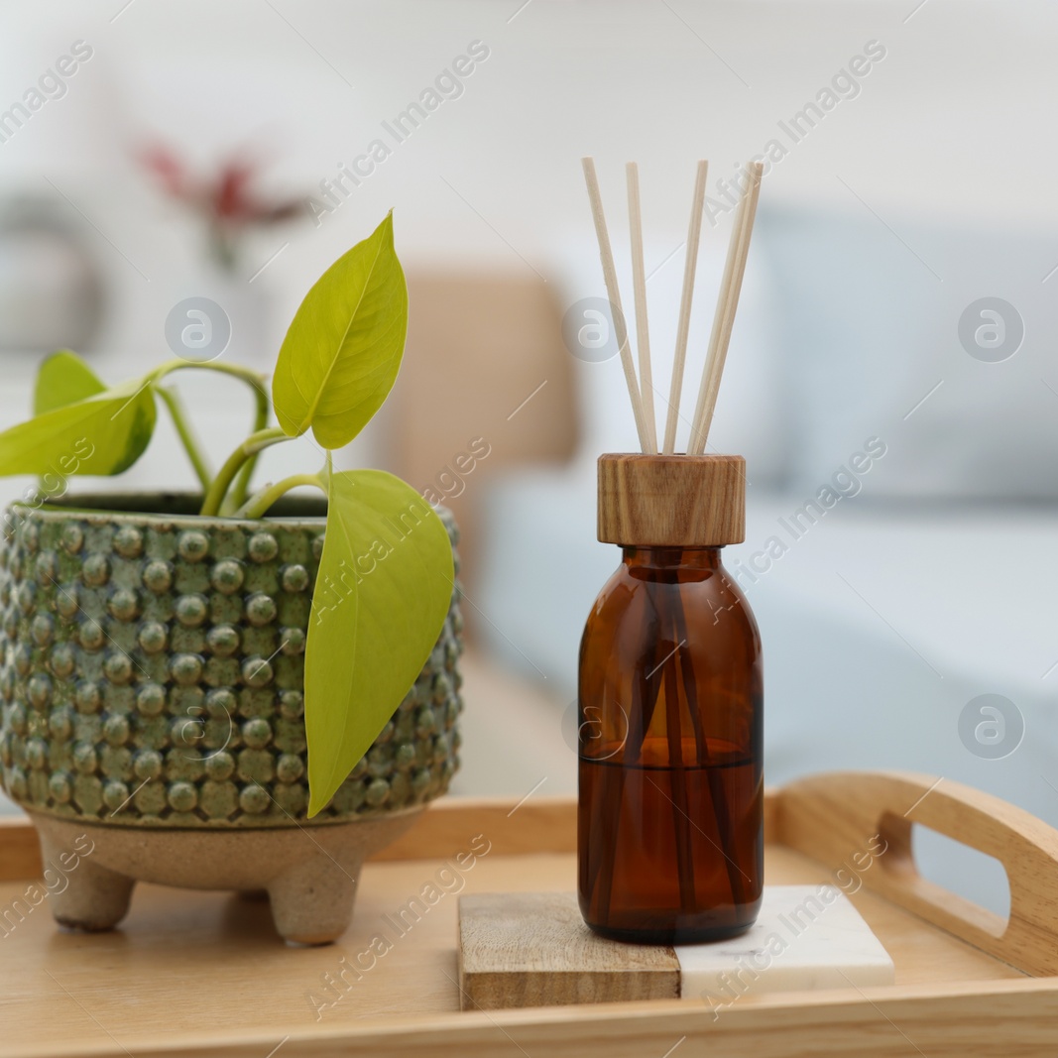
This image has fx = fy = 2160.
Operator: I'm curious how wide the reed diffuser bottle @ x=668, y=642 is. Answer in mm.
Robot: 50 millimeters
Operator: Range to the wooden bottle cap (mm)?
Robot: 599 millimeters
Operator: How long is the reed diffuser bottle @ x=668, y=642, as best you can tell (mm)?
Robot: 217 millimeters
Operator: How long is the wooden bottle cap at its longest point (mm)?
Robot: 40 millimeters
